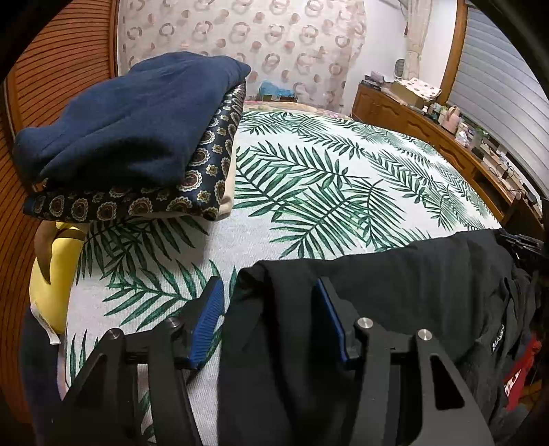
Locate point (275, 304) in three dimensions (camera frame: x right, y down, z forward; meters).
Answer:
(0.002, 0.038, 0.110)

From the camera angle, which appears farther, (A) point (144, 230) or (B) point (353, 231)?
(B) point (353, 231)

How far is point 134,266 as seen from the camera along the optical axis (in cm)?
12.2

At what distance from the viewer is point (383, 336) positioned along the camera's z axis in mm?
65

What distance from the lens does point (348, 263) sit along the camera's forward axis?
5.33 inches

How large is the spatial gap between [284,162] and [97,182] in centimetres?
18.1

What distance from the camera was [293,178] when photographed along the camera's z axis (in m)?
0.20

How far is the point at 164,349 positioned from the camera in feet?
0.20

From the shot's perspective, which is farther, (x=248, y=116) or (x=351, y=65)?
(x=351, y=65)

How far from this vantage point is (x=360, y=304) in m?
0.12

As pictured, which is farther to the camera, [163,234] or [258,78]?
[258,78]

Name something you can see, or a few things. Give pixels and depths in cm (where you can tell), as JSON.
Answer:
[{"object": "black garment", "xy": [395, 292], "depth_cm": 12.2}, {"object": "palm-leaf bedspread", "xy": [326, 178], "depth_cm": 21.2}, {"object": "yellow pillow", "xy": [51, 274]}]

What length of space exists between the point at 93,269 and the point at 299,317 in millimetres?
144

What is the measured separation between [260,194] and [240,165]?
0.159ft

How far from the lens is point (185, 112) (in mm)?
103

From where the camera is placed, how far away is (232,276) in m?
0.13

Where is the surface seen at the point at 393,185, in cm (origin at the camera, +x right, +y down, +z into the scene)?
(15.4, -6.0, 23.0)

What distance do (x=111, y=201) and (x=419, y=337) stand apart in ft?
0.54
